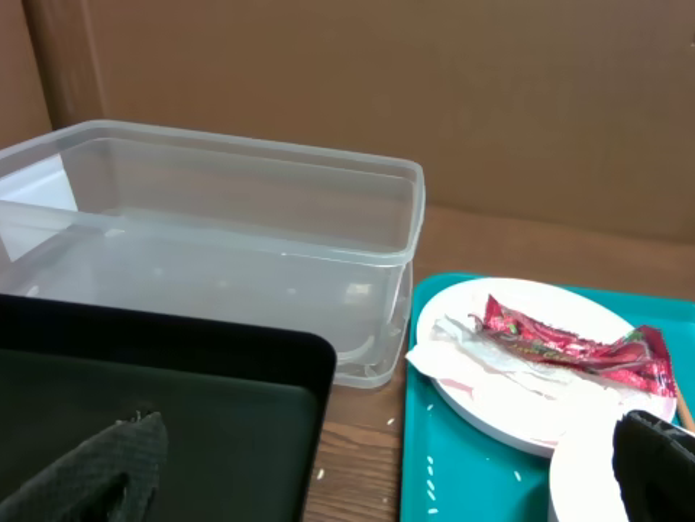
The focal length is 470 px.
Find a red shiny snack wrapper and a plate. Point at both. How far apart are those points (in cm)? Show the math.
Red shiny snack wrapper: pixel (630, 361), depth ~ 30.6 cm
Plate: pixel (495, 411), depth ~ 29.1 cm
Gap in the image plane ~ 9.5 cm
Depth gap = 30.6 - 29.1 = 1.5 cm
Straight-line distance = sqrt(gap in the image plane**2 + depth gap**2) = sqrt(9.5**2 + 1.5**2) = 9.6 cm
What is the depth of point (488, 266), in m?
0.50
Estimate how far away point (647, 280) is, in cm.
50.9
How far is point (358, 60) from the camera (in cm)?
54.9
